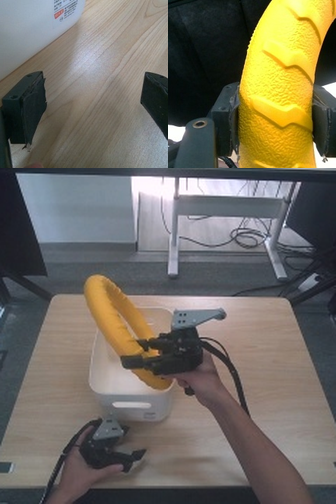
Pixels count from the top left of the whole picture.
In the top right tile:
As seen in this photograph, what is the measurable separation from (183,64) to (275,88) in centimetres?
115.0

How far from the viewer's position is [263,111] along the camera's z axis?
0.07 metres

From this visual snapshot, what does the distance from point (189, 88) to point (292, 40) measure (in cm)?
122.2

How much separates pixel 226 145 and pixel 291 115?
0.03 metres

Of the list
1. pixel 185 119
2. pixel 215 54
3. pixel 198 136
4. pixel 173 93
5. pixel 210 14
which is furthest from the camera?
pixel 185 119

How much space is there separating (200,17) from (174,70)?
0.40 metres

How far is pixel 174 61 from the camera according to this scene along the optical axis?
1.11 metres

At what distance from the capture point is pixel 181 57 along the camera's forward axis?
1094 mm

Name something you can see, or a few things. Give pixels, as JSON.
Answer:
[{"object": "ring", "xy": [280, 83]}]

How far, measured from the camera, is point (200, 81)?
1179mm

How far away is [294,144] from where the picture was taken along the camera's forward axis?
0.07m

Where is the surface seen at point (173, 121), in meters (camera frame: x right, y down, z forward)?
(-0.637, 0.310, 1.366)

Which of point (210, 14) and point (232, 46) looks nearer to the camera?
point (210, 14)

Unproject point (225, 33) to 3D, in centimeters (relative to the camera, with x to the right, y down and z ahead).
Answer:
(-16.9, -32.2, 107.1)

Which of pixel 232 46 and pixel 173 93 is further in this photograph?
pixel 173 93

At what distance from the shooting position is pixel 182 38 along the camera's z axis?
1.04m

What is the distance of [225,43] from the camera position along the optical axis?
1.09 m

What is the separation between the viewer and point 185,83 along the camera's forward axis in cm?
118.3
